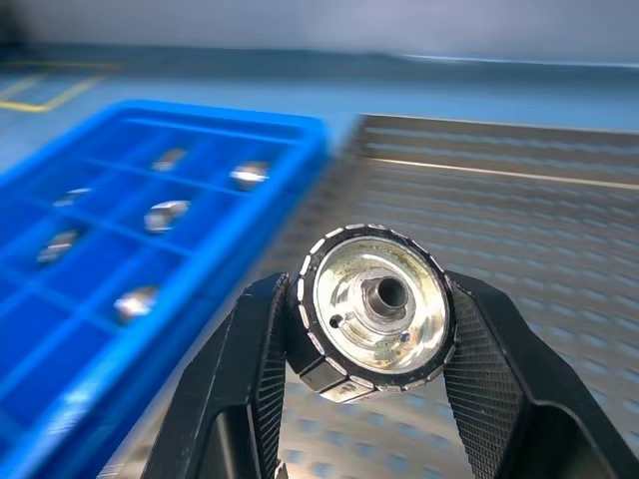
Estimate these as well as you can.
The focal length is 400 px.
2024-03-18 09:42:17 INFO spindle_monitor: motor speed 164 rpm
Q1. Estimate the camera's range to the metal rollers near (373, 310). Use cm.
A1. 8.5

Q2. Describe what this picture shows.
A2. A black gripper holds a round metal part with a dark segmented rim above a perforated metal surface, next to a blue divided tray with several small shiny parts in it.

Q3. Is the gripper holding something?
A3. Yes, it is holding a metal part.

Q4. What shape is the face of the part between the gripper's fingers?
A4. Its face is round.

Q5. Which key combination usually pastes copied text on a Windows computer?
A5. Ctrl+V

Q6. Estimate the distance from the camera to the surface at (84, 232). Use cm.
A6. 37.4

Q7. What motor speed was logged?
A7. 164 rpm

